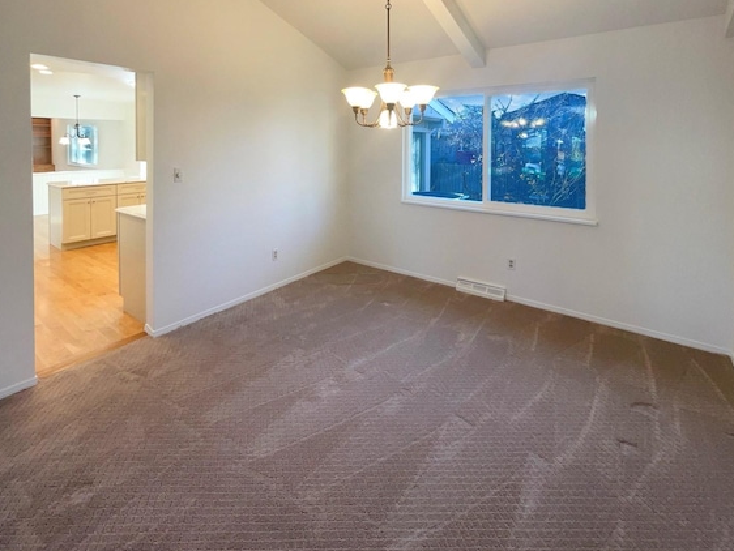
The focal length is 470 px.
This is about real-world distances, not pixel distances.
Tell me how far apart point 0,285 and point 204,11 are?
2554 mm

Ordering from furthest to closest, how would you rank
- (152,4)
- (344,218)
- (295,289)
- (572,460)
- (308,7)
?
(344,218)
(295,289)
(308,7)
(152,4)
(572,460)

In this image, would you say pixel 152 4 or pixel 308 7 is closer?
pixel 152 4

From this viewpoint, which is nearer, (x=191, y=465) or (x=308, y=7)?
(x=191, y=465)

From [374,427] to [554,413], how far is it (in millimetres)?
1082

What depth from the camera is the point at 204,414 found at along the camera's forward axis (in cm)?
274

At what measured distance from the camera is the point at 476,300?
4826mm

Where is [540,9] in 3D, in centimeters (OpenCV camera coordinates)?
(133, -205, 370)

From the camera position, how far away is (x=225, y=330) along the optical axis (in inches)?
156

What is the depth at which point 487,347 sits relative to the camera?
3726mm

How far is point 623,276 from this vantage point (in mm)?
4085

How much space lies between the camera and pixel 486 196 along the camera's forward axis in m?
4.97

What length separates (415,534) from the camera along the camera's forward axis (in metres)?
1.92

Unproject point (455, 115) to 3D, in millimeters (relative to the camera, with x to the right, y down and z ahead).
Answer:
(948, -1726, 5149)

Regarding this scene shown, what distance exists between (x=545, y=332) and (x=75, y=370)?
3624mm

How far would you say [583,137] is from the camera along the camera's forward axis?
14.1ft

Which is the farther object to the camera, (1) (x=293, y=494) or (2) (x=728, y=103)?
(2) (x=728, y=103)

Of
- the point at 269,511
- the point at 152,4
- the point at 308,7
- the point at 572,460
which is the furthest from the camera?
the point at 308,7

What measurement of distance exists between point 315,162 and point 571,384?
3.57m

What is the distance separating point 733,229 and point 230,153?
4.04 meters

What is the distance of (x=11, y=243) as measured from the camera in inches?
110

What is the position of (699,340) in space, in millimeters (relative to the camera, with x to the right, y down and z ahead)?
(2600, 506, 3775)

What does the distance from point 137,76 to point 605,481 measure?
4010 mm
